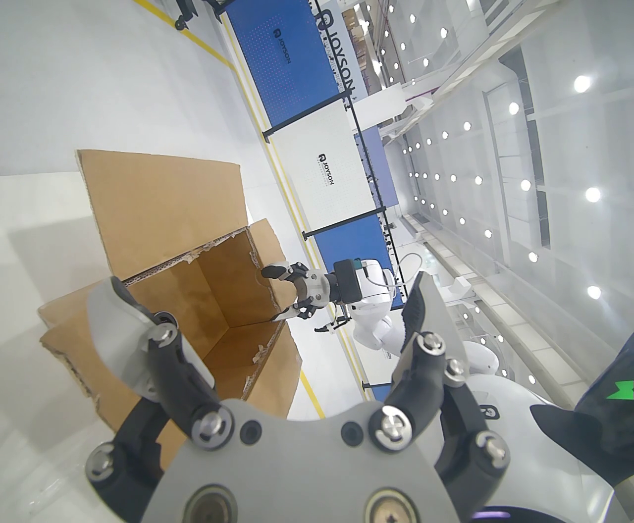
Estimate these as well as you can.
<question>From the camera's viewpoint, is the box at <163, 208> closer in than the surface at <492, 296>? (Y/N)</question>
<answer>Y</answer>
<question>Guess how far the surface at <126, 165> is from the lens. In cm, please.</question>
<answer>around 21.7 cm</answer>
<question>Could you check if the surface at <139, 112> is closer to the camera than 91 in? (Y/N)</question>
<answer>Y</answer>
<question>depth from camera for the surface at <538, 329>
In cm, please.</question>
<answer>around 487.6 cm</answer>
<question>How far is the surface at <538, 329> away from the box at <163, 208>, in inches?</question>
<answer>around 283.3 in</answer>
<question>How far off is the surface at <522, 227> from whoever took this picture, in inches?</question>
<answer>around 195.1 in</answer>
